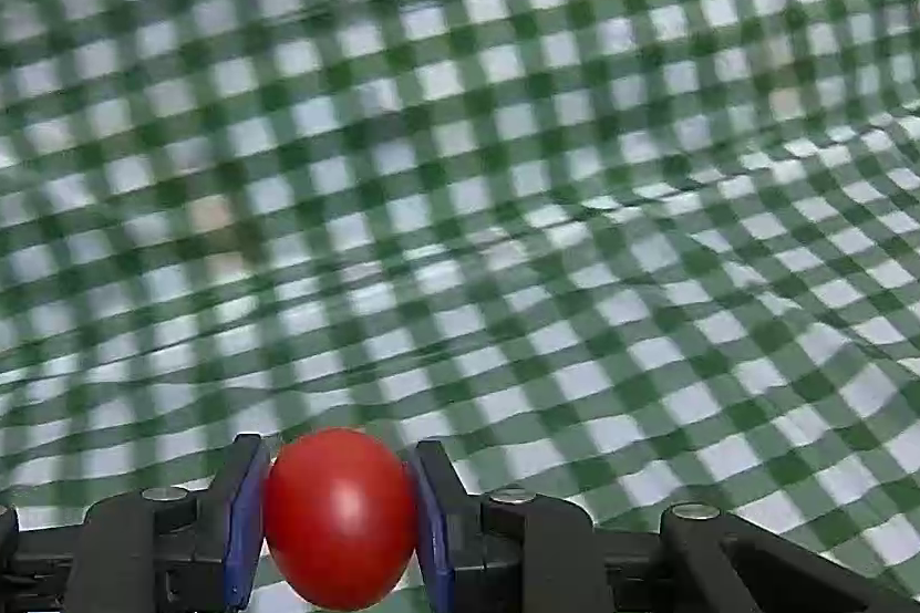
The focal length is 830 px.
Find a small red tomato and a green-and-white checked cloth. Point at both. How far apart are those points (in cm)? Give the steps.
Small red tomato: pixel (338, 504), depth ≈ 12.6 cm
Green-and-white checked cloth: pixel (597, 124), depth ≈ 78.4 cm
Gap across the image ≈ 30.8 cm
Depth gap = 78.4 - 12.6 = 65.8 cm
Straight-line distance = sqrt(gap across the image^2 + depth gap^2) = sqrt(30.8^2 + 65.8^2) = 72.7 cm
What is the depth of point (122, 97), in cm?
74.7
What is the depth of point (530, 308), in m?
0.672
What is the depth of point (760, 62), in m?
0.766
